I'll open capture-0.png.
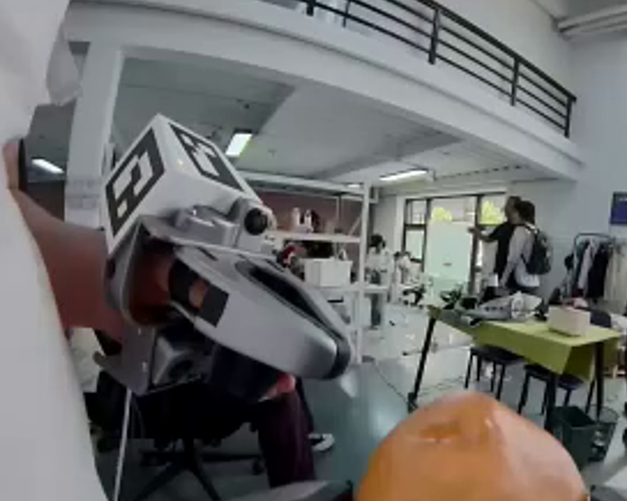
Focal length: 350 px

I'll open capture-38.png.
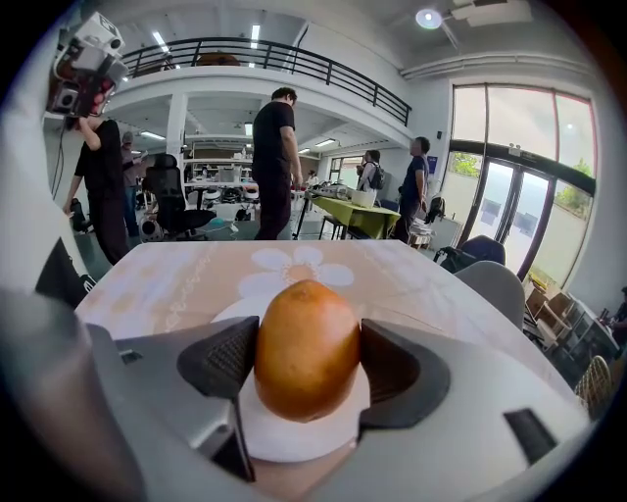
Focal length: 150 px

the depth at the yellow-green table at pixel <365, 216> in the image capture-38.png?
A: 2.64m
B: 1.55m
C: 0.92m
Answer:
B
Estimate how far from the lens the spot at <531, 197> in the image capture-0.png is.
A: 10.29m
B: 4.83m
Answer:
B
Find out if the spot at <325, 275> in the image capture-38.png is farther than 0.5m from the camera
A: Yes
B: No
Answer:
B
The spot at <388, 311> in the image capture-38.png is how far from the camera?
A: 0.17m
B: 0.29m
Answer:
A
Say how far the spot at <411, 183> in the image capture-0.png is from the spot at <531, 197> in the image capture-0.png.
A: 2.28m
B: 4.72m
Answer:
A
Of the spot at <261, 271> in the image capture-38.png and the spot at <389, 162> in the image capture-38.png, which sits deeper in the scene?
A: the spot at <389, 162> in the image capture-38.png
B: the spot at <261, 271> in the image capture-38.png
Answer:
A
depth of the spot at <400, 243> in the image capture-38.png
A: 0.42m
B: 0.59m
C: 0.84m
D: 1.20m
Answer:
A
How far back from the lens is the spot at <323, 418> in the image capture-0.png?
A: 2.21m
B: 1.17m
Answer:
A
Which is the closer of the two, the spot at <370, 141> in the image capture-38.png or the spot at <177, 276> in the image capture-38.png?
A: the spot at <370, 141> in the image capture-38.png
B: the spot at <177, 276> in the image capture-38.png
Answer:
B
